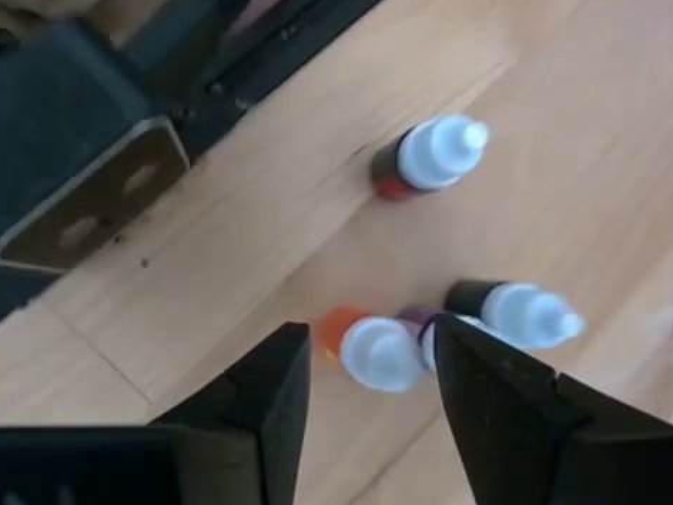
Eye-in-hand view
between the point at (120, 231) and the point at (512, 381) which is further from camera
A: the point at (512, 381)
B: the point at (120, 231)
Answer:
B
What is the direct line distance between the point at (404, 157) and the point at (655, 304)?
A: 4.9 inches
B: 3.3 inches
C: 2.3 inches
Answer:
A
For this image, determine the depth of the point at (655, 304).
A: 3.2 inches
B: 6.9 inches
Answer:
B
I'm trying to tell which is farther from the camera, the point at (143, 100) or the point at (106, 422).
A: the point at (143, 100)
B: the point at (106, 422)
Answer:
B
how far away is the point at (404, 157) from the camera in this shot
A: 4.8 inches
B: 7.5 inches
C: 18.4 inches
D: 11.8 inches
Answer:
A
